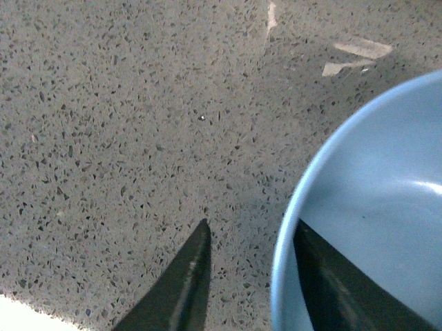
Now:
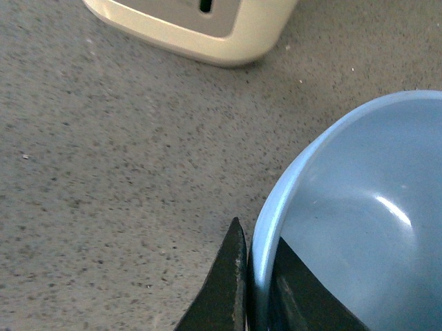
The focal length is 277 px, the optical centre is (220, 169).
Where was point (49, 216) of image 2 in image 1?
[238, 197]
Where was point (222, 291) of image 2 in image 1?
on the gripper
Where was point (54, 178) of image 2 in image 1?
[239, 147]
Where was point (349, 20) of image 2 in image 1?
out of view
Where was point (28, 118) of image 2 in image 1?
[200, 68]
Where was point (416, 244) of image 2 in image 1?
out of view
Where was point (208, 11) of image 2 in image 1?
out of view
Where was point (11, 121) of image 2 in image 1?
[180, 71]
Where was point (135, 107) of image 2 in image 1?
[329, 54]
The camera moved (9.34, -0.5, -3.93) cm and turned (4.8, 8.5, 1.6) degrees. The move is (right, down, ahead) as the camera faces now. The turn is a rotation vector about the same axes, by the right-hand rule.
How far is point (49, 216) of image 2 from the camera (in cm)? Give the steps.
Match in image 1: (238, 197)
Lens distortion: small
Without the rotation = (238, 197) rotated by (-4.8, -8.5, -1.6) degrees = (198, 221)
Disparity in x = 198 - 49 = 149 px
Pixels from centre = 198 - 220 = -22 px
Depth = (focal length * move right - pixels from centre * move ahead) / disparity = (277 * 9.34 - (-22) * (-3.93)) / 149 = (2587.18 - 86.46) / 149 = 2500.72 / 149 = 16.8 cm
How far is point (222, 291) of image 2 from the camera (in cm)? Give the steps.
Match in image 1: it moves with the camera, so can't triangulate
Depth by eye: about 6.5 cm
